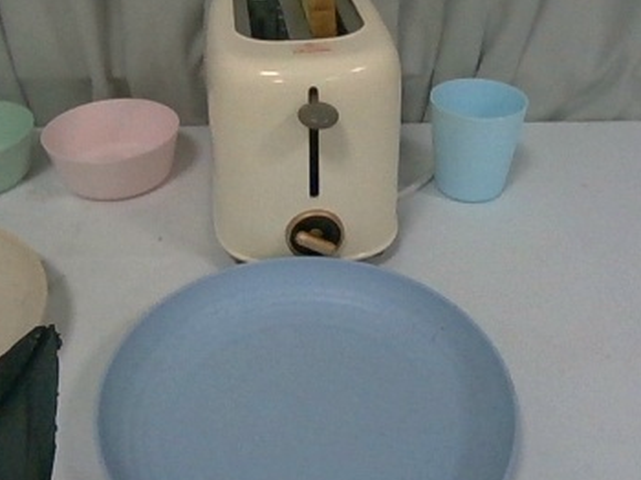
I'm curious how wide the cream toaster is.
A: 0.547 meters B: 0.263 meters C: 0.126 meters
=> C
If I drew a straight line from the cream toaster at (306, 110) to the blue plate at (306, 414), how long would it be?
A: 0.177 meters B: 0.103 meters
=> A
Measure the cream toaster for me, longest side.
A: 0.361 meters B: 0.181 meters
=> B
